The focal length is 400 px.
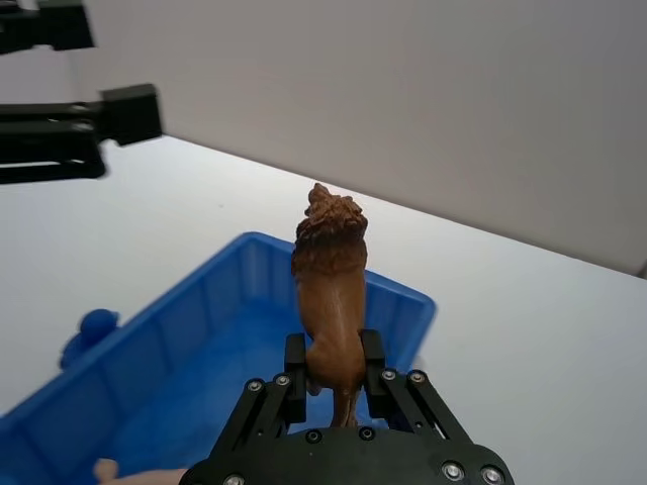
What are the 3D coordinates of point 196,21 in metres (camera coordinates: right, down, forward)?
(-0.183, -0.324, 0.578)

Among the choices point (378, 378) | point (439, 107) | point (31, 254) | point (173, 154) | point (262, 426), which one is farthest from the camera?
point (173, 154)

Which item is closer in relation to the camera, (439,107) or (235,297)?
(235,297)

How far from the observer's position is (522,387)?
0.333m

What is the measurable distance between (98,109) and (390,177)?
0.465 metres

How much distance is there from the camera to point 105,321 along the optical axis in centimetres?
30.7

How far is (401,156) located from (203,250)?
0.939 feet

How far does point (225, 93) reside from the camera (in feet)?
2.040

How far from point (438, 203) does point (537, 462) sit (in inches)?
13.34

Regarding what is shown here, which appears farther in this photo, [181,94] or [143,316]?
[181,94]

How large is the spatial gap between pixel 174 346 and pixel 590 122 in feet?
1.510

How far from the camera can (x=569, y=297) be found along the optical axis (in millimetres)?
425

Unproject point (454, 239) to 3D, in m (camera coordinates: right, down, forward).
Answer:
(0.166, -0.004, 0.499)

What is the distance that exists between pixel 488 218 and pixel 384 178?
0.151m

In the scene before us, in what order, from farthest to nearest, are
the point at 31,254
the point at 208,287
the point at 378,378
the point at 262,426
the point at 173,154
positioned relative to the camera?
the point at 173,154 → the point at 31,254 → the point at 208,287 → the point at 378,378 → the point at 262,426

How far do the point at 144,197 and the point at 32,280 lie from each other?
173mm

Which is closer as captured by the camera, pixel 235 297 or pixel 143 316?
pixel 143 316

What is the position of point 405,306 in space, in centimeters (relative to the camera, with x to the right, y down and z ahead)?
(6.6, 5.0, 31.0)

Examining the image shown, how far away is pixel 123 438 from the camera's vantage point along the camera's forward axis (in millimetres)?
270

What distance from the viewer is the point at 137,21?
62.8 cm

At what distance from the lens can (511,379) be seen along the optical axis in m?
0.339

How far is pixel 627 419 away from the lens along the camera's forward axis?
31.4cm

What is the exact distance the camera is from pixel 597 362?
35.8 centimetres
